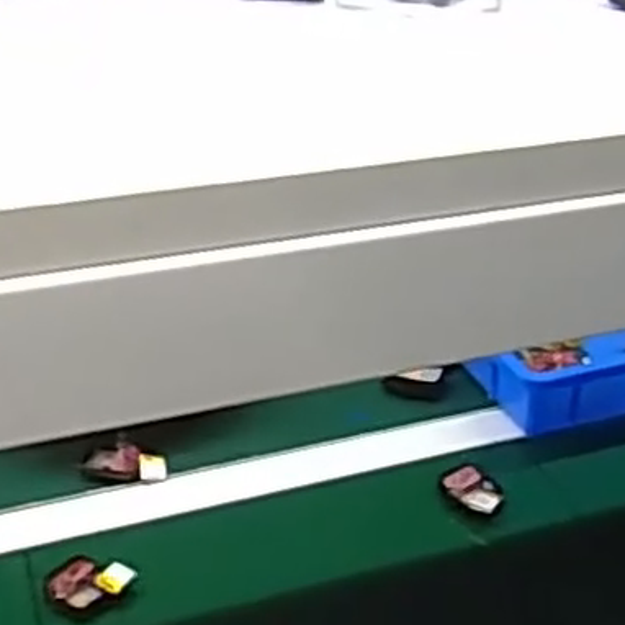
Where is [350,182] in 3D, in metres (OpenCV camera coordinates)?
(0.009, -0.030, 0.250)

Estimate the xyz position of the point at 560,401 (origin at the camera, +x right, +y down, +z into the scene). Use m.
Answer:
(0.192, 0.068, 0.847)

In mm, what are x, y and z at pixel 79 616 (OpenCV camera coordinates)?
(-147, 190, 700)

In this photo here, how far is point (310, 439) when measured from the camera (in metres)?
0.865

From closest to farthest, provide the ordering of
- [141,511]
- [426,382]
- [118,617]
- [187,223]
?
[187,223] < [118,617] < [141,511] < [426,382]

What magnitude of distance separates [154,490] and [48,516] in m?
0.075

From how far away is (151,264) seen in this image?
0.789 feet

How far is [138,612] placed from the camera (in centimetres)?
70.1

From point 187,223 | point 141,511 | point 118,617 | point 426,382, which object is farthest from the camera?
point 426,382

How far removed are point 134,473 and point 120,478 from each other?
1.1 cm

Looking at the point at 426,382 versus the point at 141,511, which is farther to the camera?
the point at 426,382

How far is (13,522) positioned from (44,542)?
0.030m

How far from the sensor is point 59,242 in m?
0.232

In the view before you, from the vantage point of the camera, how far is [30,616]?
0.697 meters

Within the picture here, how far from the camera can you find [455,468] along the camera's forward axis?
2.636 ft

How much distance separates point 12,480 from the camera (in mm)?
797

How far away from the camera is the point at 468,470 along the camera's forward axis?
2.630ft

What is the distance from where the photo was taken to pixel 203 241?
0.796ft

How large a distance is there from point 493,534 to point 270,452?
0.180m

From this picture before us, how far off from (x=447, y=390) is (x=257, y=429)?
160mm

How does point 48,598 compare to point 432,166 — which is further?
point 48,598

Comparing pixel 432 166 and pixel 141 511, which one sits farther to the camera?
pixel 141 511

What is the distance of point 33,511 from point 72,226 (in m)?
0.583
